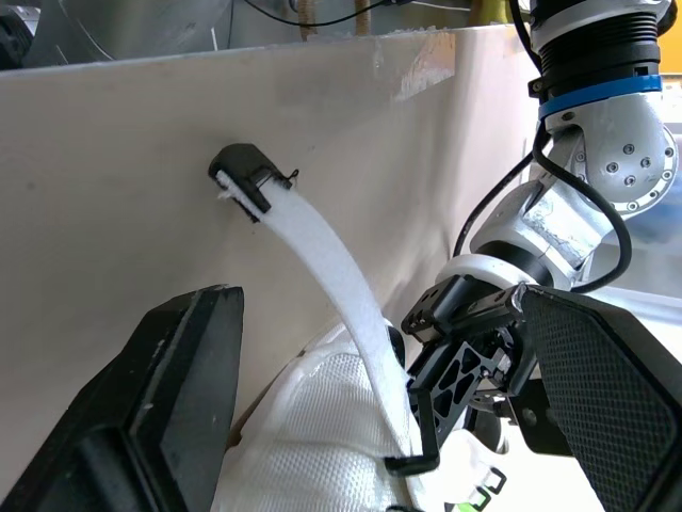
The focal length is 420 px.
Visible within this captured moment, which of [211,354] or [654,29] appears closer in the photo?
[211,354]

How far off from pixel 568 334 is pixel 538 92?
195mm

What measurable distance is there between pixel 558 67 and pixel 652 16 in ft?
0.135

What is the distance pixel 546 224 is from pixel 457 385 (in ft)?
0.317

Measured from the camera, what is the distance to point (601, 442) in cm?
7.2

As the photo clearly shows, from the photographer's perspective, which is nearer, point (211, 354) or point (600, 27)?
point (211, 354)

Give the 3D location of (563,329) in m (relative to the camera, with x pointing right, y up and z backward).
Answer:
(0.046, -0.015, -0.086)

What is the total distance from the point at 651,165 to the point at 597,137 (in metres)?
0.027

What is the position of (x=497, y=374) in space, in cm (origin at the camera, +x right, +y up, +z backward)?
(6.5, -4.9, -17.6)

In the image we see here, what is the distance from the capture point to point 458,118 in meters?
0.250

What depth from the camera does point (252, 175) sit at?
0.319 ft

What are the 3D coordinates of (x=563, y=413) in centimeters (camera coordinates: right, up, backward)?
(4.6, -3.2, -8.6)

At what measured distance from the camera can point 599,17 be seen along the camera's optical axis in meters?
0.196

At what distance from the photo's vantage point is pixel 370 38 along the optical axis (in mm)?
157

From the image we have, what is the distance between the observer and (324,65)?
13.5 centimetres

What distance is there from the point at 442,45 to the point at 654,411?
0.197 metres

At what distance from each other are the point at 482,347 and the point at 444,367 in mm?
26

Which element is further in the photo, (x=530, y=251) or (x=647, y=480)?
(x=530, y=251)

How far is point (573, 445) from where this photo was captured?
0.082 m

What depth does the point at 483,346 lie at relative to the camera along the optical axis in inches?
7.00

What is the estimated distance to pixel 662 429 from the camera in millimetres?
60
